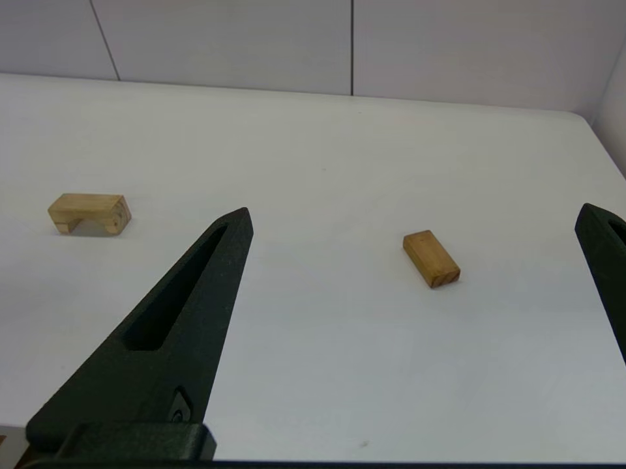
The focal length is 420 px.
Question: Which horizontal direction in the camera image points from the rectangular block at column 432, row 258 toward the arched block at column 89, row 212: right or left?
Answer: Left

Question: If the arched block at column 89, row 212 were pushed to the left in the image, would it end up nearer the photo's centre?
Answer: No

